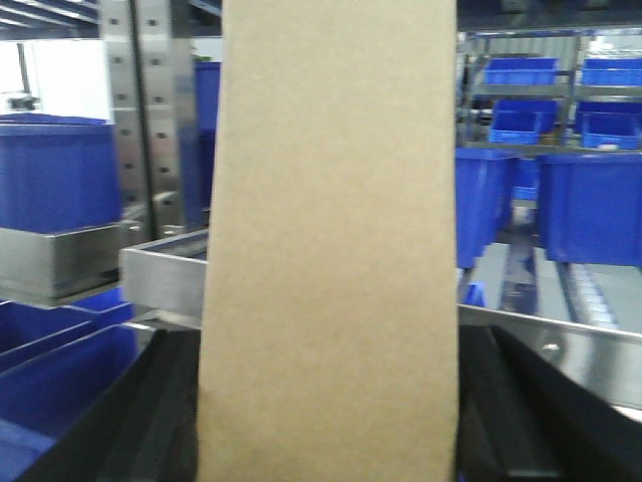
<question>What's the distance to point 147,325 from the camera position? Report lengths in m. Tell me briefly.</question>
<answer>Maybe 0.620 metres.</answer>
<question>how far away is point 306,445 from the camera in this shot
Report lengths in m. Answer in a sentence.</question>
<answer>Its depth is about 0.090 metres.</answer>
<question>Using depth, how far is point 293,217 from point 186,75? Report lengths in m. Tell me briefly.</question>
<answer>0.675 metres or so.</answer>
